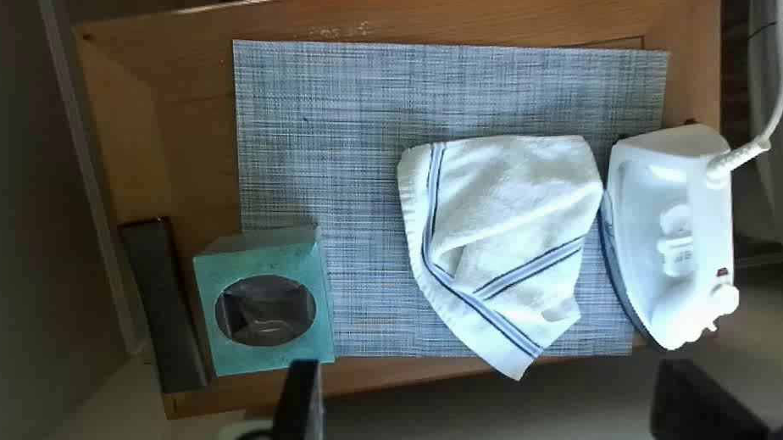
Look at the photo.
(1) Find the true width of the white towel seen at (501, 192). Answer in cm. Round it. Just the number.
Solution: 18
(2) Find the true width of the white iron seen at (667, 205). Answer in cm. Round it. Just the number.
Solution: 13
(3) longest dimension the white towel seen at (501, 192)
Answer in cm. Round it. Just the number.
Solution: 26
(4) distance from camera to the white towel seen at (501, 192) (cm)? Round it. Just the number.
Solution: 65
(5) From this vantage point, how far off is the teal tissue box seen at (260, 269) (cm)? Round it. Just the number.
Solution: 55
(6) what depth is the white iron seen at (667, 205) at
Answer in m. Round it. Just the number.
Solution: 0.62
